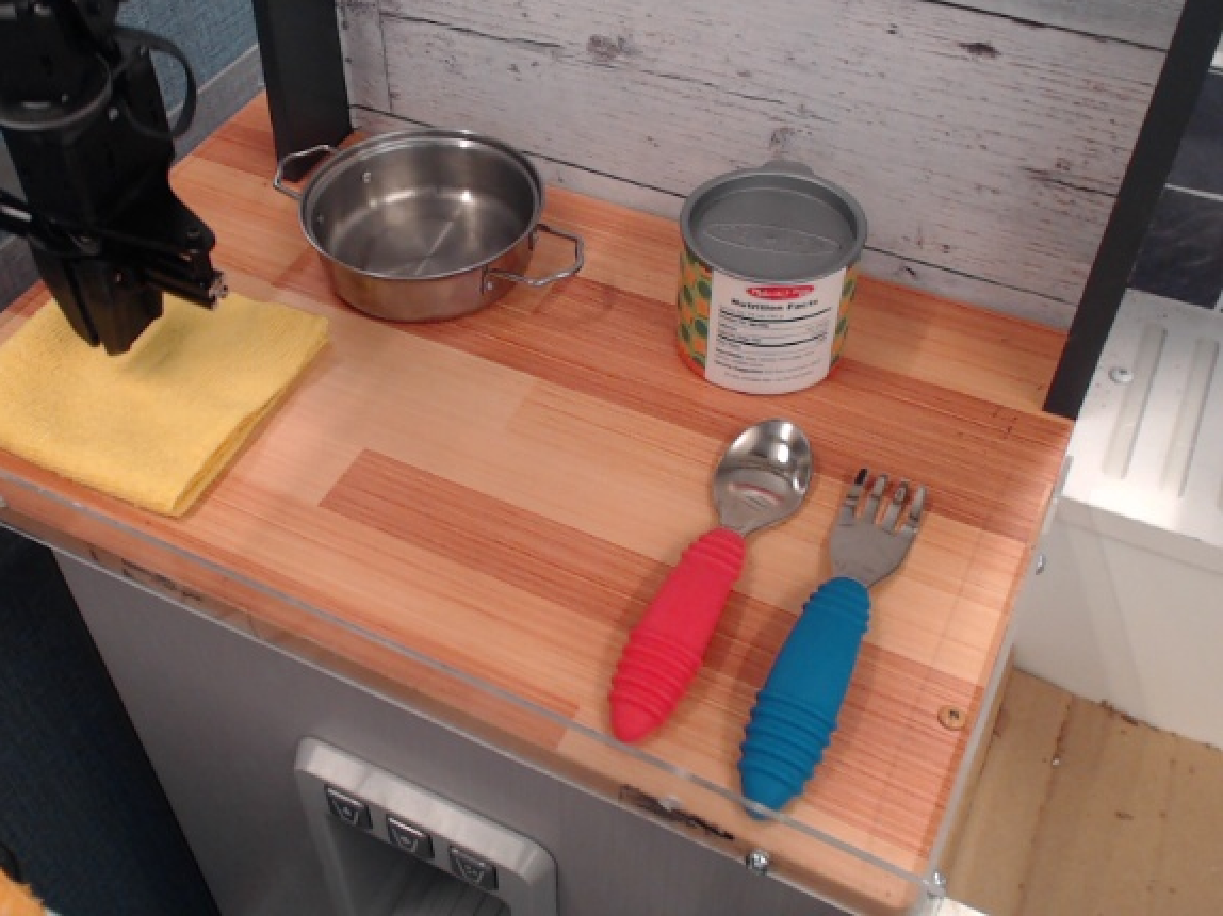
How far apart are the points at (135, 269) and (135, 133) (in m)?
0.047
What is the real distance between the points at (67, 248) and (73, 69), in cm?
8.1
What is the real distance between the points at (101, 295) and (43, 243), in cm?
2.5
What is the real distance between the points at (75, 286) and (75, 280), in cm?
0.3
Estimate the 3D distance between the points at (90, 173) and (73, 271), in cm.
5.4
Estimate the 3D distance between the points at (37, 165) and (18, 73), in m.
0.037
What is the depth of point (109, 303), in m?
0.454
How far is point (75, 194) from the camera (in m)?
0.420
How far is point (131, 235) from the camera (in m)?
0.427
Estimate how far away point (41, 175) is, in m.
0.420
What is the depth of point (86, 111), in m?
0.397
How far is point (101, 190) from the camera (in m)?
0.426
